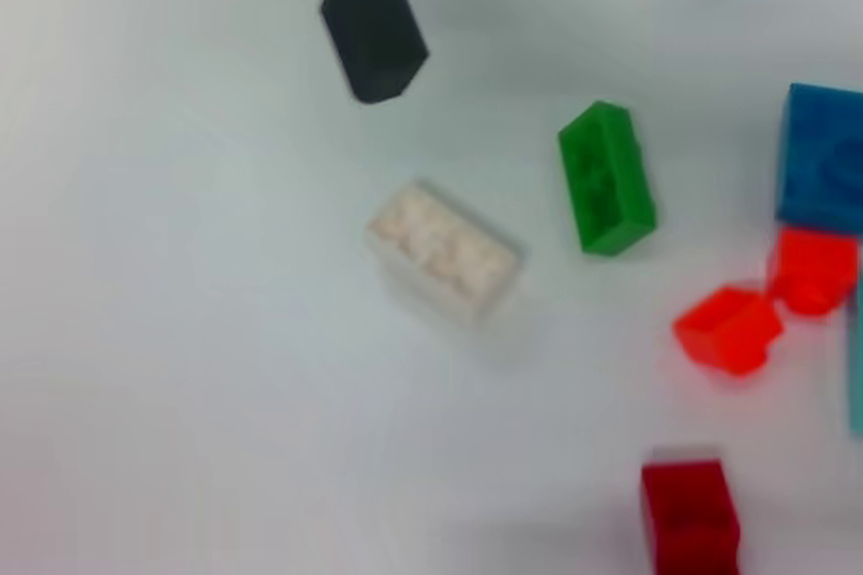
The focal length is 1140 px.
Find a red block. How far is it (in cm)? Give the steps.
Position in the image: (812, 265)
Edge pixels: (806, 315), (819, 233)
Size in the image = √((819 − 806)² + (315 − 233)²) = 83 px
Physical size ≈ 1.8 cm
Distance = focal length × physical size ÷ size in the image = 1140 × 1.8 ÷ 83 = 24.7 cm
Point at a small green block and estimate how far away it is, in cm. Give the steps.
Position in the image: (602, 154)
Edge pixels: (592, 106), (623, 250)
Size in the image = √((623 − 592)² + (250 − 106)²) = 147 px
Physical size ≈ 3.3 cm
Distance = focal length × physical size ÷ size in the image = 1140 × 3.3 ÷ 147 = 25.6 cm
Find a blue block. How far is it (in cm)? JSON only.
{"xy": [858, 152], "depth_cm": 25.7}
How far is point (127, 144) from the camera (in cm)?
28.3
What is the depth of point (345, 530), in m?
0.23
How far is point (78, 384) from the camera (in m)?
0.25
